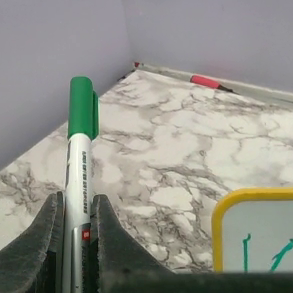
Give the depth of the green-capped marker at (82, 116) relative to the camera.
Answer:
173mm
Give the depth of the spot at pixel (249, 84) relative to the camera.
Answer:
705mm
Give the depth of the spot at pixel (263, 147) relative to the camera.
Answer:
569mm
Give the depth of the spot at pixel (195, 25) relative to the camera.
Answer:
710mm
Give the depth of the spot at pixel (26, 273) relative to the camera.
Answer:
77mm
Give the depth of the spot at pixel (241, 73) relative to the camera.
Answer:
710mm
